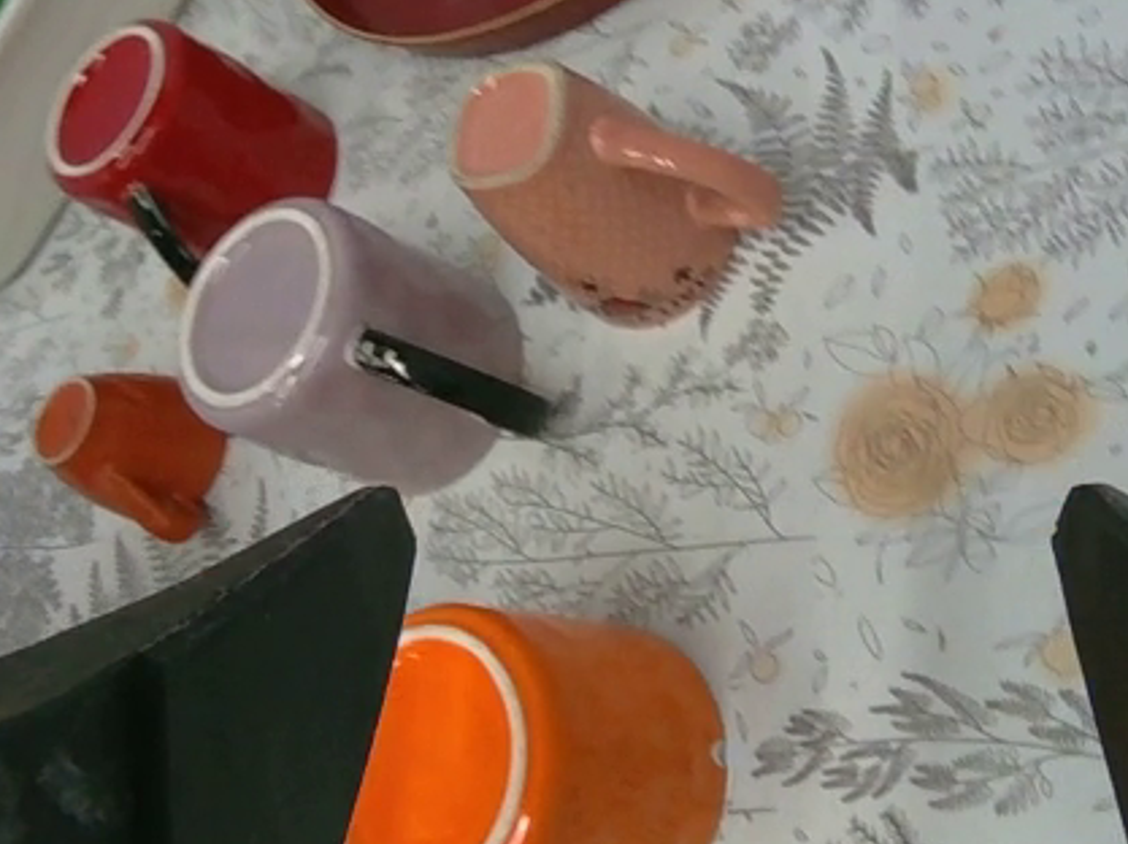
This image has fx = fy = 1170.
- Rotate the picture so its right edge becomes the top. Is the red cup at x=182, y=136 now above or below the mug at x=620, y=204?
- below
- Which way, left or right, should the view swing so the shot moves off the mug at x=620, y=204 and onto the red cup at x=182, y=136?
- left
